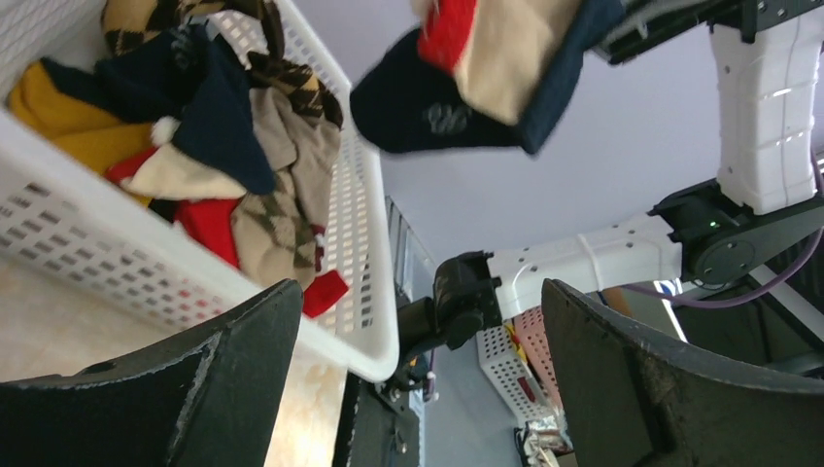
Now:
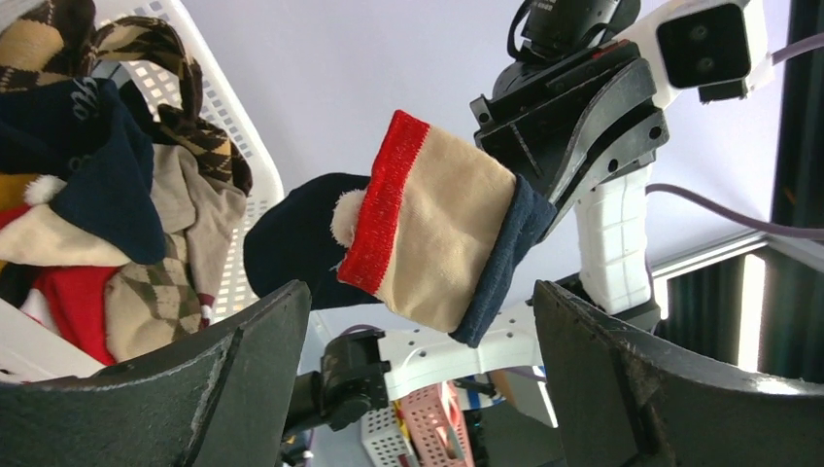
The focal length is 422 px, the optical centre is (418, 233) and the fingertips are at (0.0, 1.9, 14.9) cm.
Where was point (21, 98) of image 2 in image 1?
[134, 55]
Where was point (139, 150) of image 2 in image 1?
[236, 87]
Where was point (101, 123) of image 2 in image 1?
[200, 66]
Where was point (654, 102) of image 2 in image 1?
out of view
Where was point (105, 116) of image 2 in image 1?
[202, 59]
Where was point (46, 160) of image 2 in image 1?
[163, 107]
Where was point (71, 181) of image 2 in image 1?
[184, 119]
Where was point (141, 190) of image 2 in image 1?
[244, 123]
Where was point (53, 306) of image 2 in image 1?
[193, 236]
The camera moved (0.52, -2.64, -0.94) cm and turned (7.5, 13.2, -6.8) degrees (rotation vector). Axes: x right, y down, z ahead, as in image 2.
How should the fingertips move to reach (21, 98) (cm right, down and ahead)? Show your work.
In image 1: (134, 55)
Lens distortion: small
Without the rotation = (134, 55) rotated by (-7.5, -13.2, 6.8) degrees = (13, 46)
Parallax in y = 46 - 98 = -52 px
Pixels from centre = 46 - 233 = -187 px
Depth = (focal length × move down - pixels from centre × move ahead) / parallax = (422 × (-2.64) - (-187) × (-0.94)) / (-52) = (-1114.08 - 175.78) / (-52) = -1289.86 / (-52) = 24.8 cm
Right of the camera ≈ -23.7 cm
Down from the camera ≈ -8.0 cm
Offset = (right, down, depth) - fingertips = (-23.7, -8.0, 24.8) - (0.0, 1.9, 14.9) = (-23.7, -9.9, 9.9) cm
Is that point where the fingertips would close? no
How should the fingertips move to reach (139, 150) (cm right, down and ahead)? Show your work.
In image 1: (236, 87)
Lens distortion: small
Without the rotation = (236, 87) rotated by (-7.5, -13.2, 6.8) degrees = (135, 104)
Parallax in y = 104 - 150 = -46 px
Pixels from centre = 104 - 233 = -129 px
Depth = (focal length × move down - pixels from centre × move ahead) / parallax = (422 × (-2.64) - (-129) × (-0.94)) / (-46) = (-1114.08 - 121.26) / (-46) = -1235.34 / (-46) = 26.9 cm
Right of the camera ≈ -18.0 cm
Down from the camera ≈ -5.3 cm
Offset = (right, down, depth) - fingertips = (-18.0, -5.3, 26.9) - (0.0, 1.9, 14.9) = (-18.0, -7.2, 12.0) cm
Is that point where the fingertips would close? no
